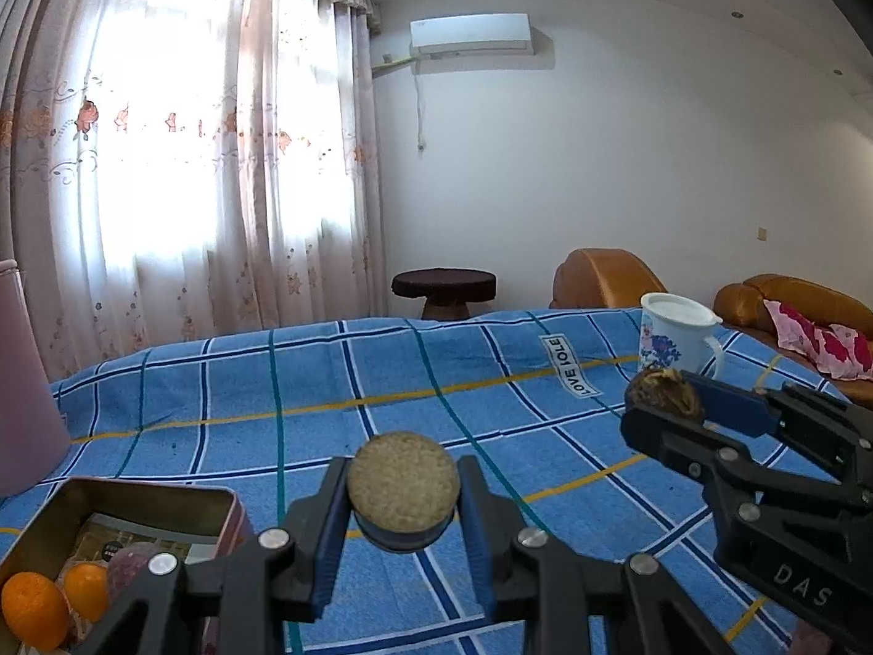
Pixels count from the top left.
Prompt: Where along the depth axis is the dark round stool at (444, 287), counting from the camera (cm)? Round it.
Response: 201

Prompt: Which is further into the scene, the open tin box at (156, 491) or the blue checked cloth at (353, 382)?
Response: blue checked cloth

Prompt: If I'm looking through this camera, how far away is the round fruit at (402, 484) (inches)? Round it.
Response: 4

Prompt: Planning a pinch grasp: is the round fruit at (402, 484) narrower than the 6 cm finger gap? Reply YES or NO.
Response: YES.

